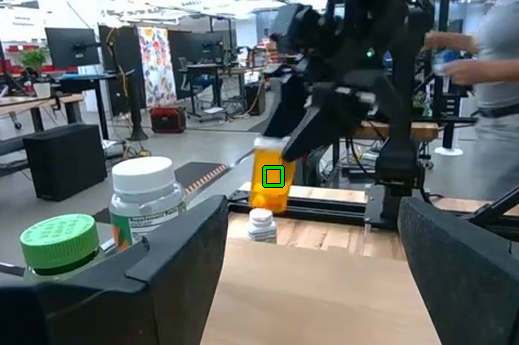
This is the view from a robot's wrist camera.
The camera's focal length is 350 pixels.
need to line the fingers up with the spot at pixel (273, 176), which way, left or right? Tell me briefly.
The answer is left.

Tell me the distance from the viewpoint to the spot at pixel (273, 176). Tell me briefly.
Looks like 32.2 cm.

